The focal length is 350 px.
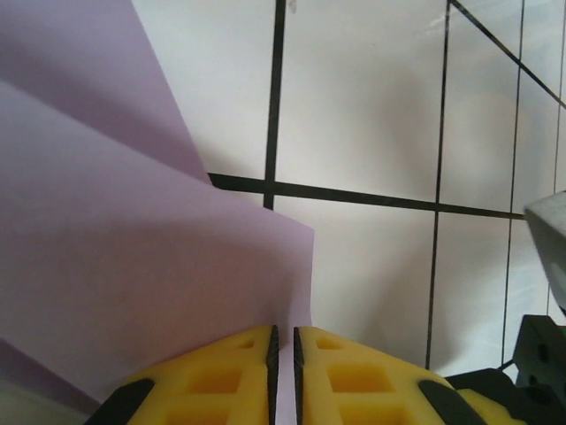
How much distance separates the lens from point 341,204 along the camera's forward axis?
12.2cm

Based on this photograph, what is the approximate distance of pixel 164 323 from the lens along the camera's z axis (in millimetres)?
78

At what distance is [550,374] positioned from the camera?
118 millimetres

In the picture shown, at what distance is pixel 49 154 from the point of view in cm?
6.5

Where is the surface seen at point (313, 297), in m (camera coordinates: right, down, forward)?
(0.011, 0.027, 0.115)

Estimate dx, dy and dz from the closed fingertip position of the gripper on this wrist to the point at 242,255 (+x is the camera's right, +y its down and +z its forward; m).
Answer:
(-0.012, -0.023, -0.001)

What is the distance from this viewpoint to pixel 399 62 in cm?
14.0

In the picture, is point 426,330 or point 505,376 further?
point 426,330

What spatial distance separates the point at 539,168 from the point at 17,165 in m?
0.32

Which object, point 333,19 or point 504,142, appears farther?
point 504,142

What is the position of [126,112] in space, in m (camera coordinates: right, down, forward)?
(-0.034, -0.022, 0.075)

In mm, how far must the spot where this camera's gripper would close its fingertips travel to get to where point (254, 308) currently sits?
12

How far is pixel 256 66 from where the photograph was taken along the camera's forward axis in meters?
0.10

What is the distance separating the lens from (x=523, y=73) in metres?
0.23

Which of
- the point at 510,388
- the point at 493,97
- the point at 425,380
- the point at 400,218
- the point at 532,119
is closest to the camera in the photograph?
the point at 425,380

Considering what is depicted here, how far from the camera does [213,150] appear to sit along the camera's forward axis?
9.0 cm

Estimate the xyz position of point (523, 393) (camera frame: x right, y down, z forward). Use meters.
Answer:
(0.077, 0.056, 0.109)

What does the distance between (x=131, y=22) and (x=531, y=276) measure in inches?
11.92

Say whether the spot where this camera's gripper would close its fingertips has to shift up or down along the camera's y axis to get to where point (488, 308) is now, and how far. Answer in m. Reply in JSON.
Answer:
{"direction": "down", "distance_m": 0.023}

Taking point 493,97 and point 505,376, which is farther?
point 493,97

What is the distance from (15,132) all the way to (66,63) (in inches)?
0.67

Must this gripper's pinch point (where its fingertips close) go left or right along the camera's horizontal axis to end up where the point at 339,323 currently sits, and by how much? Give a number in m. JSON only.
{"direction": "right", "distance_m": 0.019}

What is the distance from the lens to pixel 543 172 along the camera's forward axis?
271 mm

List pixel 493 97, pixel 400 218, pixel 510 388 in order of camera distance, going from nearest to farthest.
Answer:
pixel 510 388
pixel 400 218
pixel 493 97

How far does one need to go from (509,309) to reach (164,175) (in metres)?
0.25

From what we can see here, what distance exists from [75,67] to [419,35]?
0.14m
